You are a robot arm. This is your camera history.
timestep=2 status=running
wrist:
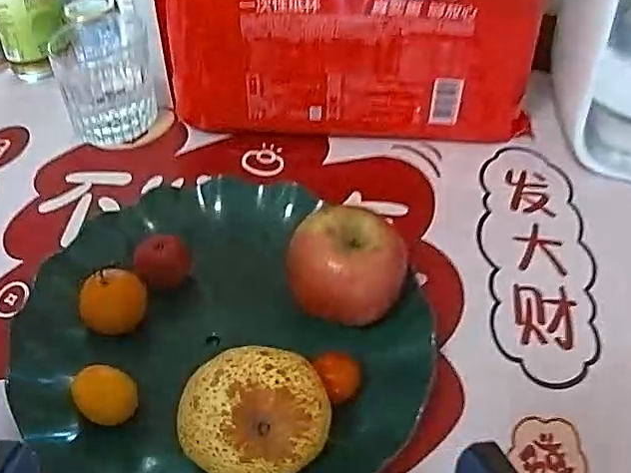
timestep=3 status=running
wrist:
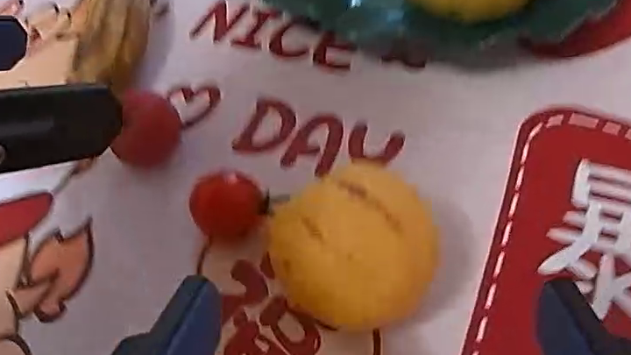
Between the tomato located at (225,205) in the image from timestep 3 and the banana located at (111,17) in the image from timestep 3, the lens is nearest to the tomato.
